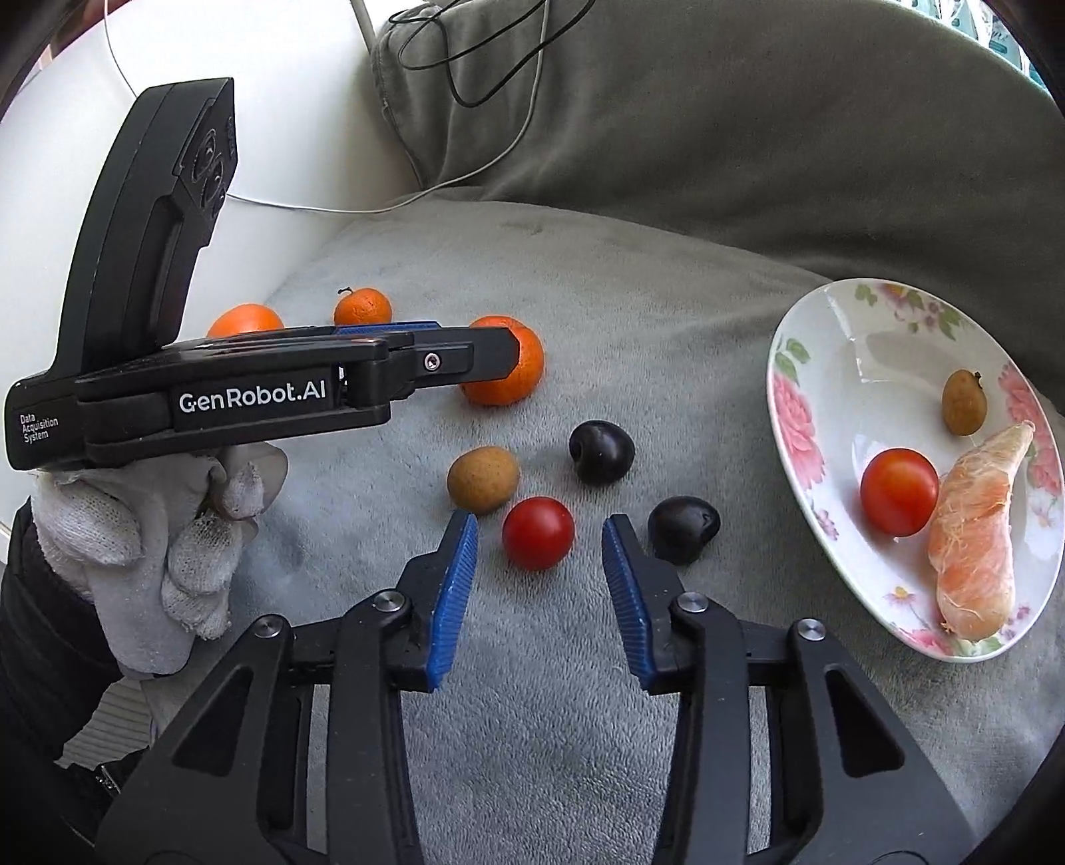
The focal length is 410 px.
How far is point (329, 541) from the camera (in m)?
0.16
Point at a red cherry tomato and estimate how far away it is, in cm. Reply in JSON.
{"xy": [537, 532], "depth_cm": 12.8}
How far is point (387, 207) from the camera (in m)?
0.37
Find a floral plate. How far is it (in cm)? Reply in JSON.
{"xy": [809, 372], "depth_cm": 13.7}
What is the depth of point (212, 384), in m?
0.07
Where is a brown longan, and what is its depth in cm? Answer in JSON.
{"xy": [483, 478], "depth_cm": 14.5}
